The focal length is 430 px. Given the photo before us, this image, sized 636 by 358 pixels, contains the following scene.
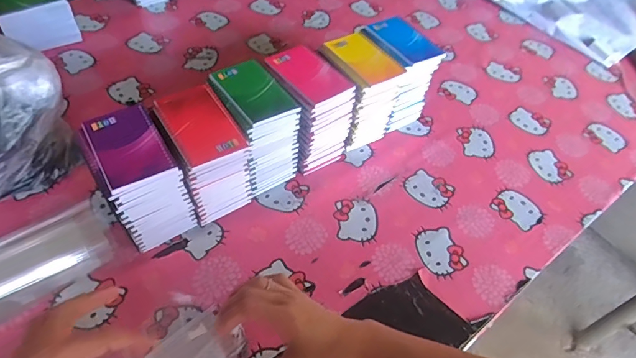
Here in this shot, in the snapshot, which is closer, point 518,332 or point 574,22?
point 574,22

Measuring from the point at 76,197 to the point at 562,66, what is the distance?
1.133 metres

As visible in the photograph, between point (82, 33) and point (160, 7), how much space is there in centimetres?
20.0

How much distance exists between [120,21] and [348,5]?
581mm

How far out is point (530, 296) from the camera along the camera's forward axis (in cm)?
168.6

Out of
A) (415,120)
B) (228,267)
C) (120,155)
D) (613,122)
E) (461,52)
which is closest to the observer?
(120,155)

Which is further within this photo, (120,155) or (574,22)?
(574,22)

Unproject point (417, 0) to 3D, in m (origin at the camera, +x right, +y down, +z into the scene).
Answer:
(0.284, -0.508, 1.233)

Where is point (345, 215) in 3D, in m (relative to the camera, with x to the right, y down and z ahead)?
(0.046, 0.060, 0.710)

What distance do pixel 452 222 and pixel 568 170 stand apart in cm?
29.6

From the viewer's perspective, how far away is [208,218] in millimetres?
671

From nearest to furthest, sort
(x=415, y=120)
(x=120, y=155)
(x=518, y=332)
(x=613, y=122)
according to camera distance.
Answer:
(x=120, y=155) < (x=415, y=120) < (x=613, y=122) < (x=518, y=332)

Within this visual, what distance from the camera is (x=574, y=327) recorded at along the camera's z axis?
1731 millimetres

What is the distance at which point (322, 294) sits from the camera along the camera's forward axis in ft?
2.041

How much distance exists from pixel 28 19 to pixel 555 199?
1.088m

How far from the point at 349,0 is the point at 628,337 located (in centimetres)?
154.2

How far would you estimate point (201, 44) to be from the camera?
0.985 metres

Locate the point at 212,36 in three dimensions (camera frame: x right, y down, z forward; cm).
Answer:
(-24.7, -33.4, 101.0)

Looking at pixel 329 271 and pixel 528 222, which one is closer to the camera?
pixel 329 271

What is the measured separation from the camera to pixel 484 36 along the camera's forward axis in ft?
3.783

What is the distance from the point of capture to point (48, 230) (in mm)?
645

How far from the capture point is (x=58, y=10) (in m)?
0.894

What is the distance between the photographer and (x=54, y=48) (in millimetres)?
915
